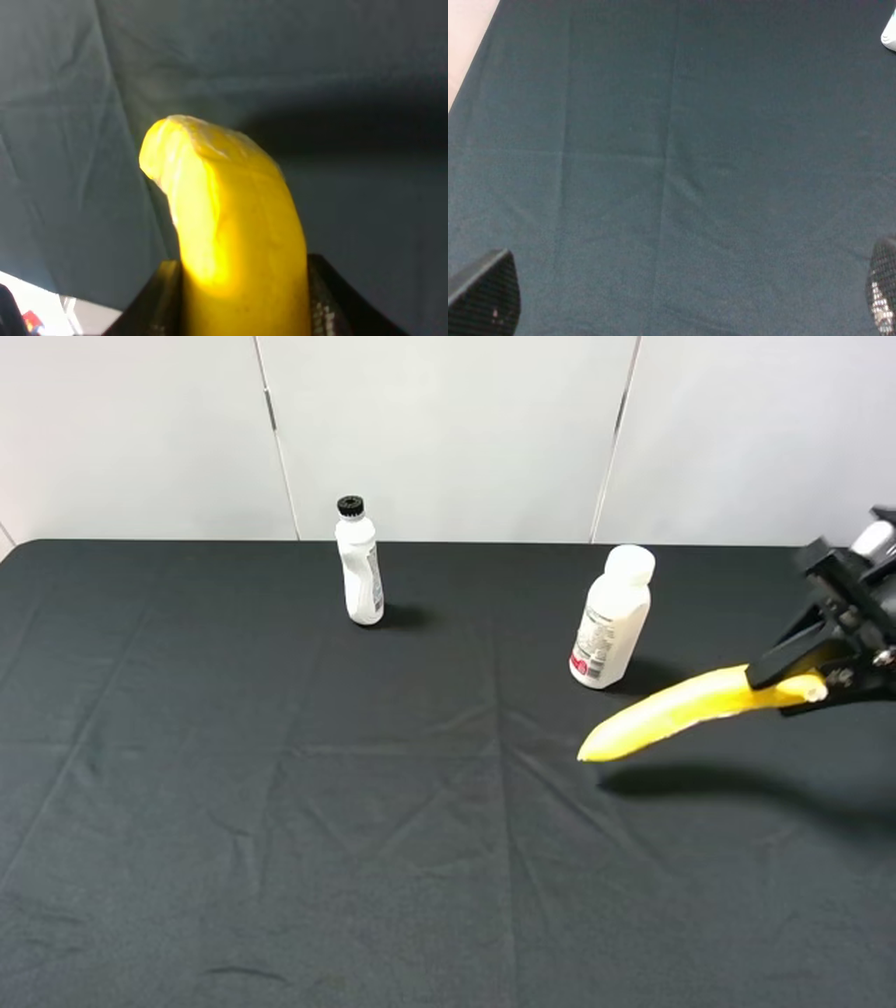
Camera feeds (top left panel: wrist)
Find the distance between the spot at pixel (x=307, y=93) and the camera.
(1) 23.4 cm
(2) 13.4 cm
1

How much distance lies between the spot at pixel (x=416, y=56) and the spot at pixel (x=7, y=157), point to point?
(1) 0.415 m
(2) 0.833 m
1

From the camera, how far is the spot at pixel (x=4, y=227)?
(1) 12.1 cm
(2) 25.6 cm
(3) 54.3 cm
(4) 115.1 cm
3

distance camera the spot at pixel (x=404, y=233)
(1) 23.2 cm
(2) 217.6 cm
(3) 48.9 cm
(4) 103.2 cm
1

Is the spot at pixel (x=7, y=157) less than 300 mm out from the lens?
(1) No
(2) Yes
1

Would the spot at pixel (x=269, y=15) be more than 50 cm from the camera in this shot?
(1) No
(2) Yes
1

